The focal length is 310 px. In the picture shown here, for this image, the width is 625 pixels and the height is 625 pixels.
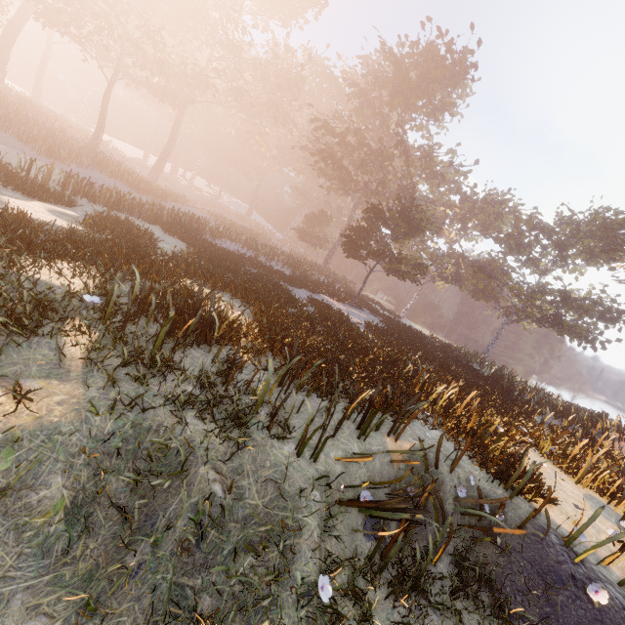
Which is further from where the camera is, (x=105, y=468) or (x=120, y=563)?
(x=105, y=468)

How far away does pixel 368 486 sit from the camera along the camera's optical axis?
5.70m

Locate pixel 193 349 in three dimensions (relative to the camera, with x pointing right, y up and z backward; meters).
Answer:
(-2.42, -0.75, -6.37)

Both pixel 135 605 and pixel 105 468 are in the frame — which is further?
pixel 105 468

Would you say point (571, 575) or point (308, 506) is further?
point (571, 575)

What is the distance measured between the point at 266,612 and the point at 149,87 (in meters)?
49.6

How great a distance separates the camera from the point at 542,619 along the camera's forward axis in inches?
199

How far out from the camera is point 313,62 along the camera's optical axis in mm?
53844

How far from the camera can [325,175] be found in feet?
115

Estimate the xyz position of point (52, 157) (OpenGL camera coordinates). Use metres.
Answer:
(-19.82, 11.79, -23.80)

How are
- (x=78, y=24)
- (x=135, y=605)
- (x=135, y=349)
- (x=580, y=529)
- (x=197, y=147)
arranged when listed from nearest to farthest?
1. (x=135, y=605)
2. (x=135, y=349)
3. (x=580, y=529)
4. (x=78, y=24)
5. (x=197, y=147)

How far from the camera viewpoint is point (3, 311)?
4762 millimetres

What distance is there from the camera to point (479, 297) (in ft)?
118

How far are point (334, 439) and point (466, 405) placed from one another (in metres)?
7.11

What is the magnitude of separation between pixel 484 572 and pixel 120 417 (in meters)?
6.53

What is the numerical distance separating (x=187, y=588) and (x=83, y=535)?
1274mm

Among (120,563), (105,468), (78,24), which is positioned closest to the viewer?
(120,563)

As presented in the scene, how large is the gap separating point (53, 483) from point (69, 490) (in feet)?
0.60

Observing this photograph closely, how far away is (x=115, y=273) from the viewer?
26.9 feet

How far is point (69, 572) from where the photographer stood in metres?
3.19

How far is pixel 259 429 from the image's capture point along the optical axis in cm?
494

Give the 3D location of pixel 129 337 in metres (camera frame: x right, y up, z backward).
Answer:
(-3.34, -0.45, -5.70)

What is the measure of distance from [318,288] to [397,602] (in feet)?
66.1
